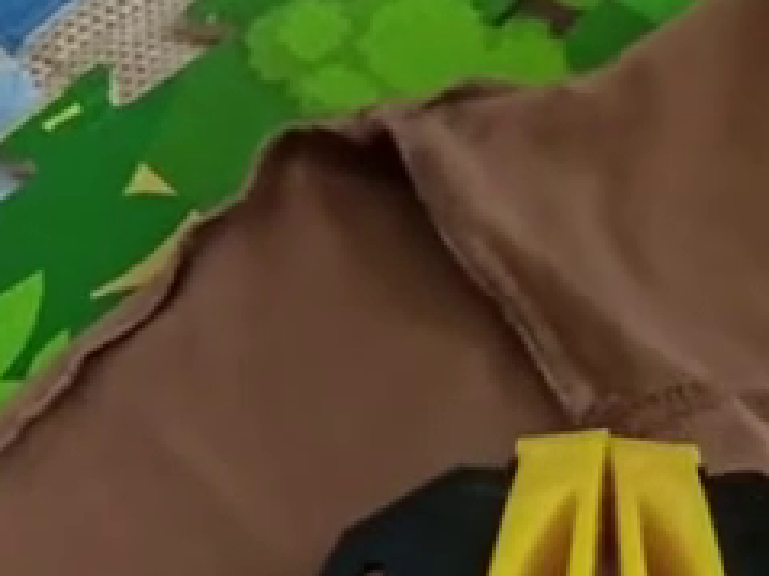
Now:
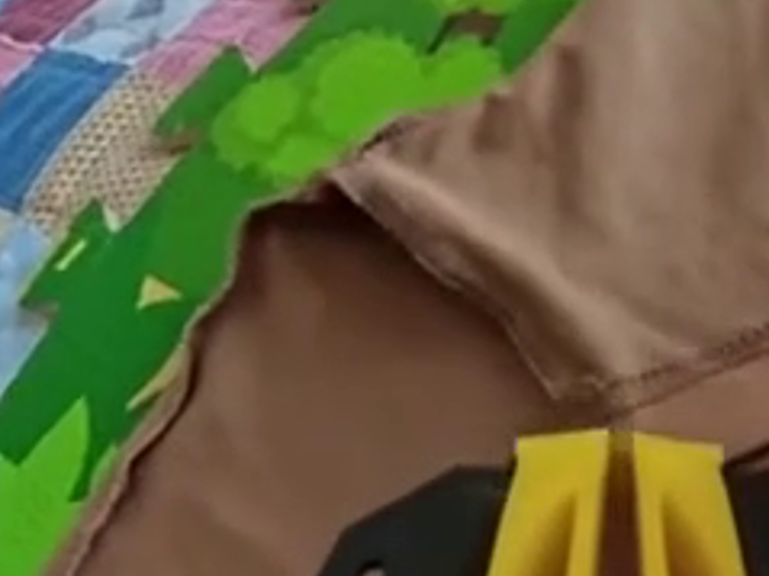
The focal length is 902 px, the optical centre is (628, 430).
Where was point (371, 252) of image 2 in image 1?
[400, 214]
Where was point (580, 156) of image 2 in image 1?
[634, 177]
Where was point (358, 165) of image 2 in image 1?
[415, 123]
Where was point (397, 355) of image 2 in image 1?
[404, 321]
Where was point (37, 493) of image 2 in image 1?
out of view
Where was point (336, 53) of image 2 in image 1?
out of view
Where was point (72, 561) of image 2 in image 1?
out of view
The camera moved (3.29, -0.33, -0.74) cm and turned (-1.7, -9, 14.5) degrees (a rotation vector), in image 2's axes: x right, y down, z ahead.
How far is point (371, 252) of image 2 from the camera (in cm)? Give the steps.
Match in image 1: (400, 214)
Lens distortion: too large to triangulate
Depth by eye: about 23.6 cm
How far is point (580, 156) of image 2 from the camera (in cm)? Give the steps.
Match in image 1: (634, 177)
Lens distortion: small
Without the rotation = (634, 177) rotated by (1.7, 9, -14.5) degrees = (708, 135)
Parallax in x = 708 - 580 = 128 px
Pixels from centre = 708 - 628 = 80 px
Depth = (focal length * move right - pixels from centre * move ahead) / parallax = (902 * 3.29 - 80 * (-0.74)) / 128 = (2967.58 - (-59.2)) / 128 = 3026.78 / 128 = 23.6 cm
